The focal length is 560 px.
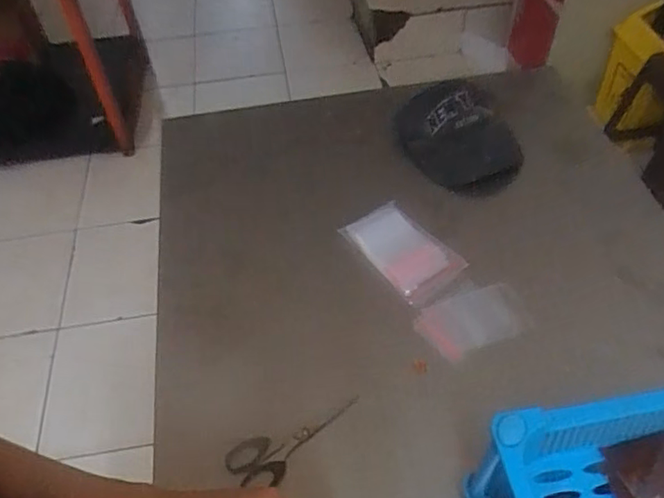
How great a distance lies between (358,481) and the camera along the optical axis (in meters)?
0.57

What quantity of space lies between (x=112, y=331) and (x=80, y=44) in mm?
1188

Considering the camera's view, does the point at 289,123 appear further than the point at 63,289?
No

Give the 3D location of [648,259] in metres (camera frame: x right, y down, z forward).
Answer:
(0.406, 0.013, 0.714)

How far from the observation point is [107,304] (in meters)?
1.74

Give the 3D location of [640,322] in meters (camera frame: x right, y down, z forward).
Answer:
(0.375, 0.090, 0.675)

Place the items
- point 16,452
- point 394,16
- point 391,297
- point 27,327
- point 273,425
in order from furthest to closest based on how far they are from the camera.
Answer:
point 394,16, point 27,327, point 391,297, point 273,425, point 16,452

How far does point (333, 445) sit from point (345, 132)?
1.633ft

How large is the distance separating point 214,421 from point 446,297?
1.026 ft

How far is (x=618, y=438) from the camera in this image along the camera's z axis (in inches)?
16.91

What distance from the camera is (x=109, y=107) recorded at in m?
2.25

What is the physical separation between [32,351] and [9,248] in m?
0.52

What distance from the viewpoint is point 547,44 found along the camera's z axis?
6.721 feet

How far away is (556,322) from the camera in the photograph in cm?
67.1

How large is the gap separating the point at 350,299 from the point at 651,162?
4.610 feet

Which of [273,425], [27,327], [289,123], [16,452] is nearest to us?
[16,452]

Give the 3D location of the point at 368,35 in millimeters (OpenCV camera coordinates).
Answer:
(169, -976, 2546)

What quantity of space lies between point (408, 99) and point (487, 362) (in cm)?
42.9

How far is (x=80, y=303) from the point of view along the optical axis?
1.75 m

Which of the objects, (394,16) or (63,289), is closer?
(63,289)

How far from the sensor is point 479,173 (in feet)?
2.56

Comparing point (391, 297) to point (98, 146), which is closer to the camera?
point (391, 297)

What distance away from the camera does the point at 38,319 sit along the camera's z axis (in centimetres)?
171.4
